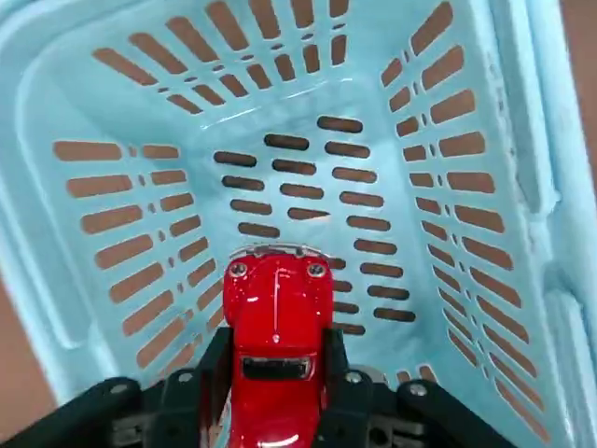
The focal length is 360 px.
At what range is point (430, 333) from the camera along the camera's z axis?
0.322m

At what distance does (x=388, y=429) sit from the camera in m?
0.098

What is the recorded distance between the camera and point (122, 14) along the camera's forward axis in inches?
5.86

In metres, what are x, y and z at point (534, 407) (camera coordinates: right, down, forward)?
(0.123, 0.094, 0.189)

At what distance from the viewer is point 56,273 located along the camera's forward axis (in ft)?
0.526

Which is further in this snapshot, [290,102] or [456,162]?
[290,102]

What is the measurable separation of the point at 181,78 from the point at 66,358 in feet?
0.539

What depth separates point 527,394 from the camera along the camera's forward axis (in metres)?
0.192

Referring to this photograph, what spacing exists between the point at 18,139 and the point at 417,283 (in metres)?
0.292

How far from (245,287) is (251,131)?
19.8 cm

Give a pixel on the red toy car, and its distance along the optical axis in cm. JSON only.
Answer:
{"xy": [277, 317], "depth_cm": 13.1}

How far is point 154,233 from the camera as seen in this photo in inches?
9.22

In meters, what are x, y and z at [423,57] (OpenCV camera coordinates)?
(0.066, -0.092, 0.192)

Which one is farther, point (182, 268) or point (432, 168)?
point (182, 268)

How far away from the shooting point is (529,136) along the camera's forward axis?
13.1 centimetres

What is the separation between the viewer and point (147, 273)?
0.714ft

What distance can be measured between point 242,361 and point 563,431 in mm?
157

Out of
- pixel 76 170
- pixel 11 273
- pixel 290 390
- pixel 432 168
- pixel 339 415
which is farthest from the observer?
pixel 432 168
